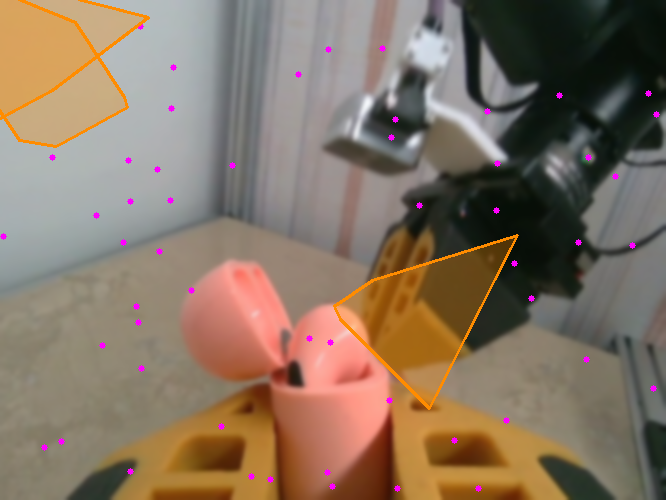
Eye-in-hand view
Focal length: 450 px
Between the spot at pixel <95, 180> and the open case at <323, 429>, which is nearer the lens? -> open case at <323, 429>
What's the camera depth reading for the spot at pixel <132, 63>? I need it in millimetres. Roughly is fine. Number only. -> 691
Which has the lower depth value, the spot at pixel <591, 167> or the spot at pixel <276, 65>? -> spot at pixel <591, 167>
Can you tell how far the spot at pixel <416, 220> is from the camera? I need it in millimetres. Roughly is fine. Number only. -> 230
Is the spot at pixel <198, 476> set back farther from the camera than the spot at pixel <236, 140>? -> No.
